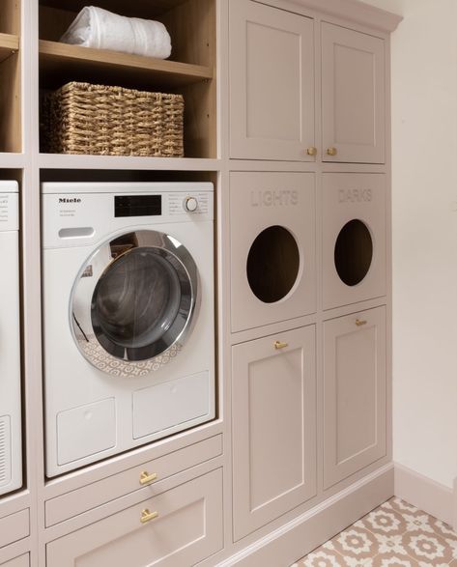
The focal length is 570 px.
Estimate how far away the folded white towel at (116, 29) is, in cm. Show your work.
Edge pixels: (65, 31), (172, 48)
Real size: about 32.5 cm
Size in pixels = sqrt((172 - 65)^2 + (48 - 31)^2) = 108 px
Distance from the camera = focal length * real size / size in pixels = 570 * 32.5 / 108 = 171.5 cm
